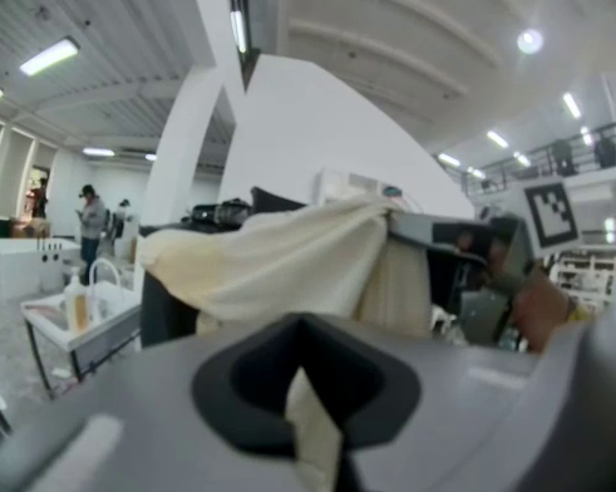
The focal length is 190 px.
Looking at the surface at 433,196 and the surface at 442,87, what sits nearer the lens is the surface at 433,196.
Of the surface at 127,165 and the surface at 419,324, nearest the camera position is the surface at 419,324.
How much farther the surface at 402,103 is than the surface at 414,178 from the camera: 221 cm.
